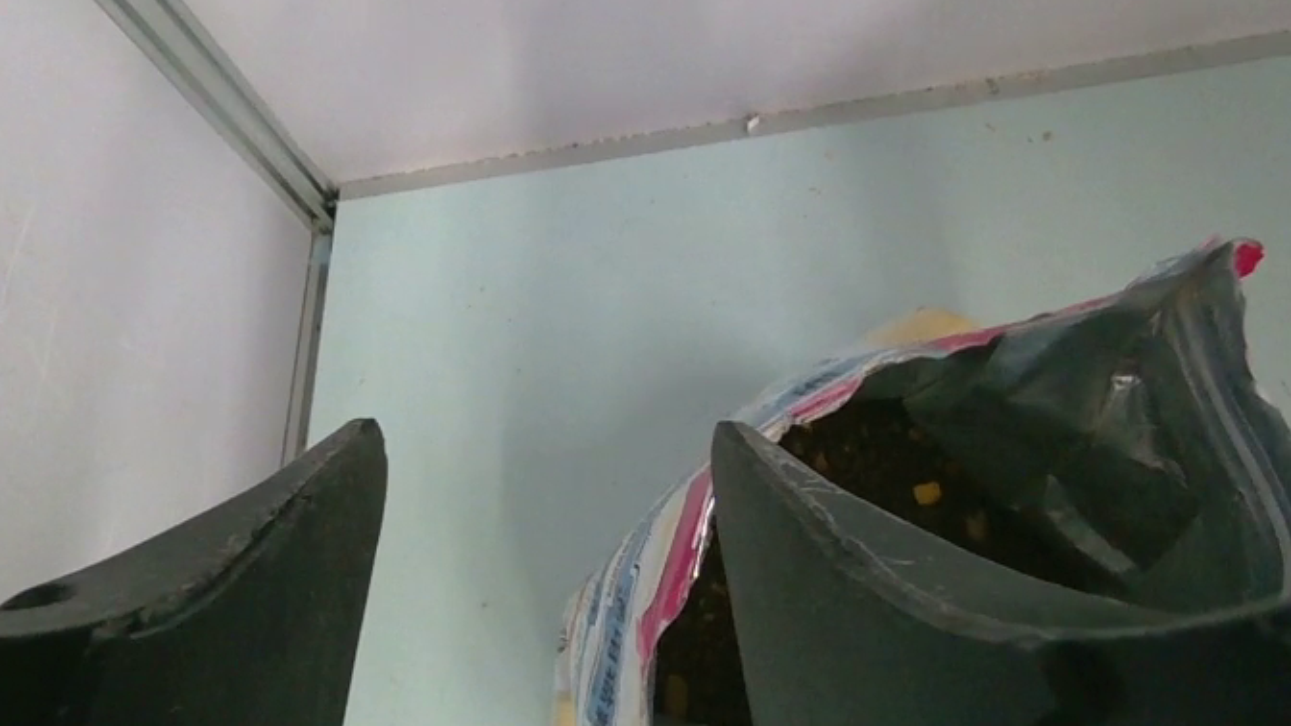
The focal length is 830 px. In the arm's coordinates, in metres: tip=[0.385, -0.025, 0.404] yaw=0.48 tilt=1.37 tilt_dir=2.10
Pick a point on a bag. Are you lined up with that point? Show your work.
Bag: at (1136, 492)
Spot straight below the gripper: (711, 665)
Offset right in the picture ≈ 0.172 m
Offset up in the picture ≈ 0.033 m
Picture right, in the arm's axes = (cos(yaw), sin(yaw)) = (cos(0.48), sin(0.48)) = (0.887, 0.462)
Picture up, in the arm's axes = (-sin(yaw), cos(yaw)) = (-0.462, 0.887)
Move = offset right · picture right + offset up · picture up = 0.172 · (0.887, 0.462) + 0.033 · (-0.462, 0.887) = (0.137, 0.109) m
Target = tip + move = (0.385, -0.025) + (0.137, 0.109) = (0.522, 0.084) m
Length of the move = √(0.137² + 0.109²) = 0.175 m
Lined up (within 0.02 m)? 0.175 ≥ 0.02, so no
